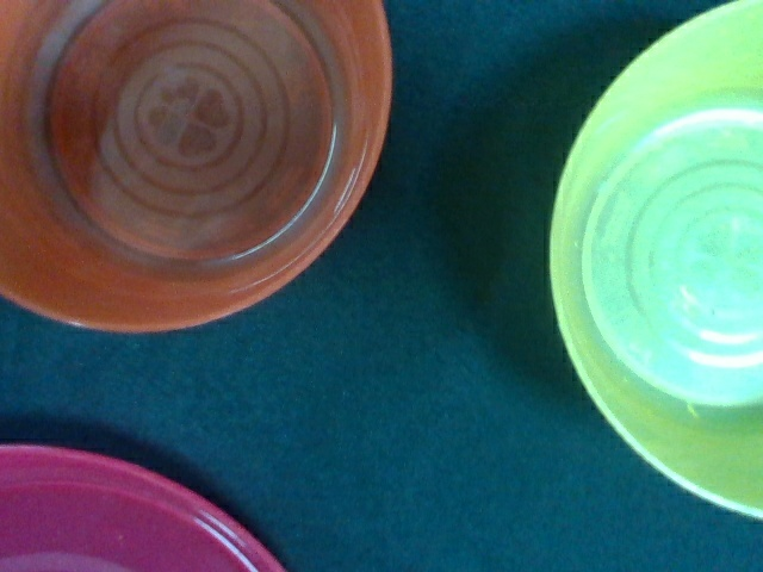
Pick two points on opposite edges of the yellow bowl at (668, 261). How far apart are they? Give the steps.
Physical size ≈ 10.5 cm
Edge pixels: (656, 42), (656, 467)
Size in pixels = 467 − 42 = 425 px
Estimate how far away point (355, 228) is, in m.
0.21
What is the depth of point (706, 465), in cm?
18.7
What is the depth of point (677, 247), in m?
0.21
